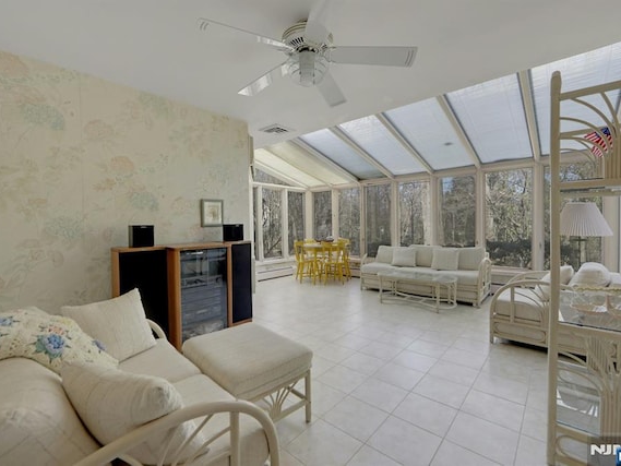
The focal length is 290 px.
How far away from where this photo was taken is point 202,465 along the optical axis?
104 centimetres

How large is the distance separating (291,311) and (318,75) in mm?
3331

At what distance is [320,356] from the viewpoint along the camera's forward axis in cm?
288

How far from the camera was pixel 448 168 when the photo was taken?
18.5 feet

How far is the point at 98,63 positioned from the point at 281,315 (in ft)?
11.2

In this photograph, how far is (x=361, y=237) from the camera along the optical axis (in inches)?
273

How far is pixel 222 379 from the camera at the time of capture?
5.40ft

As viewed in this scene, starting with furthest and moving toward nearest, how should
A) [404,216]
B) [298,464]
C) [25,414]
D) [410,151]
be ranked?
[404,216]
[410,151]
[298,464]
[25,414]

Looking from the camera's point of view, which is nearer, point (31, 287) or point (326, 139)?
point (31, 287)

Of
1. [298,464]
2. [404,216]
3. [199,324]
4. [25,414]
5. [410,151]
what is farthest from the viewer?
[404,216]

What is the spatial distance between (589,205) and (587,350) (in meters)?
1.52

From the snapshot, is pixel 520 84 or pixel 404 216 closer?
pixel 520 84

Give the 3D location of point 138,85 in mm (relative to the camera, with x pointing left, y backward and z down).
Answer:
(1590, -2675, -1358)

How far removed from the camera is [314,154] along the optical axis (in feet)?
19.2

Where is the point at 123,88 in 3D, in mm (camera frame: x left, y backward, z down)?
(1714, -2664, -1323)

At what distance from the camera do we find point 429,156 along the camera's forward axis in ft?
17.2

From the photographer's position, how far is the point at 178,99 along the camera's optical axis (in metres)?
2.99

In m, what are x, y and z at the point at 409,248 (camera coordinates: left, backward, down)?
(-1.94, -5.72, 0.30)

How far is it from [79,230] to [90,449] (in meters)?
2.19

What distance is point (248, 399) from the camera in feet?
5.32

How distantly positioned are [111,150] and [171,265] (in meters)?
1.17

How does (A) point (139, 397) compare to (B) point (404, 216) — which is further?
(B) point (404, 216)

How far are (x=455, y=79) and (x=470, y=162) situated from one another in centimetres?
299
